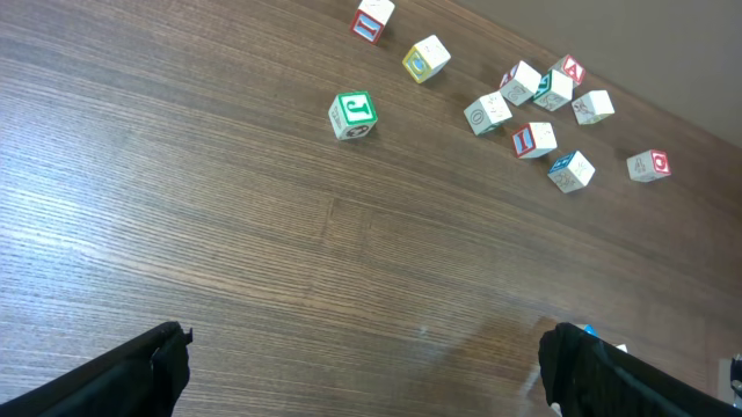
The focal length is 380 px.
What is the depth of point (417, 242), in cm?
34.2
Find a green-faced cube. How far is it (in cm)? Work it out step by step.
Pixel: (354, 119)
Opposite edges: (347, 93), (358, 137)
Size in pixels = √((358 - 347)² + (137 - 93)²) = 45 px
Real size ≈ 3.9 cm
Distance = focal length × real size / size in pixels = 380 × 3.9 / 45 = 32.9 cm
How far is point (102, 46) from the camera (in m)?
0.289
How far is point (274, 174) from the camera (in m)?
0.311
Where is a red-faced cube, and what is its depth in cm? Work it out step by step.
Pixel: (647, 163)
Opposite edges: (644, 152), (652, 180)
Size in pixels = √((652 - 644)² + (180 - 152)²) = 29 px
Real size ≈ 3.6 cm
Distance = focal length × real size / size in pixels = 380 × 3.6 / 29 = 47.2 cm
